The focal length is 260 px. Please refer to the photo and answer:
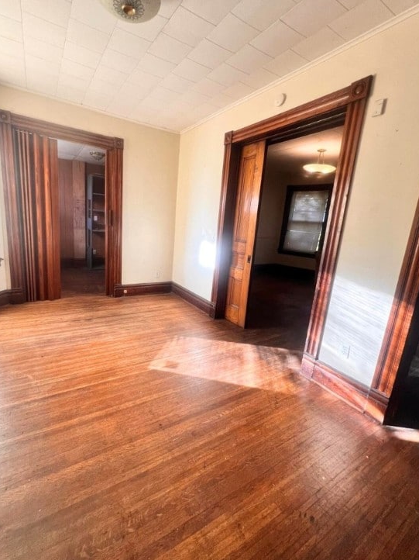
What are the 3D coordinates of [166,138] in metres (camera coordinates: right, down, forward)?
(-0.74, -2.43, 4.38)

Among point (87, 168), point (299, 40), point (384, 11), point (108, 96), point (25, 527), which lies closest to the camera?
point (25, 527)

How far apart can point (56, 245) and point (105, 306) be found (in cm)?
120

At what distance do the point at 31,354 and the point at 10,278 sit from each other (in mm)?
1750

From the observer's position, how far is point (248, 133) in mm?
3109

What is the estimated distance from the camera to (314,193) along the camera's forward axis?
7032 mm

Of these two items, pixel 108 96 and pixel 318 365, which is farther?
pixel 108 96

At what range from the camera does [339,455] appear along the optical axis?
1.66 meters

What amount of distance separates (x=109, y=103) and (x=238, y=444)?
4246 mm

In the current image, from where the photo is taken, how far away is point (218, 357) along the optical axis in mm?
2758

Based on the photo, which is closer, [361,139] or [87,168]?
[361,139]

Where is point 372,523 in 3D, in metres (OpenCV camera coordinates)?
(0.81, 1.21, 1.29)

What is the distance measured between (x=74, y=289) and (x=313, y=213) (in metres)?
6.18

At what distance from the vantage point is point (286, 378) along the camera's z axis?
2.47 meters

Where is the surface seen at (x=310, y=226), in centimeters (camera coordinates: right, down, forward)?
(283, -150, 716)

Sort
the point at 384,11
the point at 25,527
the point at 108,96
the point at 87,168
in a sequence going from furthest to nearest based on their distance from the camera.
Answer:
the point at 87,168
the point at 108,96
the point at 384,11
the point at 25,527

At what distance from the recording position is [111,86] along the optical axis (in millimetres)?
3008

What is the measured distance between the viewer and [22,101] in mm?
3309

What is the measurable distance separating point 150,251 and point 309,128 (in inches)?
121

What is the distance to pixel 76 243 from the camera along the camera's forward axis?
21.6ft

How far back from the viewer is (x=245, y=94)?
300 cm

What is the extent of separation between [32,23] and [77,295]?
3378 millimetres

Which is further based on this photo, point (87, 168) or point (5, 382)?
point (87, 168)
